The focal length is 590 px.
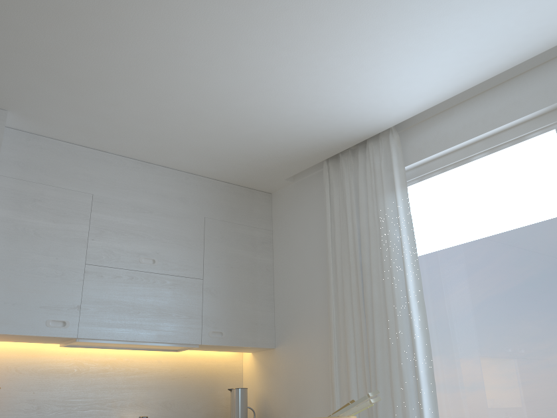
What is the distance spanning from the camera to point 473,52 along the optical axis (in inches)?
111

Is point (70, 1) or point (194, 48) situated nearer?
point (70, 1)

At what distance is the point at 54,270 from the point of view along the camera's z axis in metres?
3.40

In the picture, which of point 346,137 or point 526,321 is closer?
point 526,321

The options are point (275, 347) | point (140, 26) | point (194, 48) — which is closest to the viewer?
point (140, 26)

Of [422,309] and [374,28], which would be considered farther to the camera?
[422,309]

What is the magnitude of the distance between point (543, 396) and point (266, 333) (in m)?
1.94

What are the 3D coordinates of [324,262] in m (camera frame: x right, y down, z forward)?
(0.31, 0.35, 3.97)

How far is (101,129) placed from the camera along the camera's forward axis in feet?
11.5

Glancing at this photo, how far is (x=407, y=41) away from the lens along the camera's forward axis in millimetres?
2718

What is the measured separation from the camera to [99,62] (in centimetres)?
283

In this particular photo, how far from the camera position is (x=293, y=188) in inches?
173

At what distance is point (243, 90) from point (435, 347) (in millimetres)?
1749

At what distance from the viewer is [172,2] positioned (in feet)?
7.93

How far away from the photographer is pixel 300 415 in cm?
389

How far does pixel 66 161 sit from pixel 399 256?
2.08 m

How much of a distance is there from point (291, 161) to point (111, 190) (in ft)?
3.90

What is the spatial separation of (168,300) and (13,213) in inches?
41.6

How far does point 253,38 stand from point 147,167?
157 centimetres

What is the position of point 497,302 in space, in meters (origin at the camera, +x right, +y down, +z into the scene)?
(1.12, 0.48, 3.02)

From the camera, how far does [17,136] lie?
346cm

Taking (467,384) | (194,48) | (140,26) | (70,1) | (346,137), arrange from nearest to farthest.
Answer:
(70,1)
(140,26)
(194,48)
(467,384)
(346,137)

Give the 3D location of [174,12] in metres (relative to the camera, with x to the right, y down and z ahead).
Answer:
(-0.45, -0.84, 2.48)
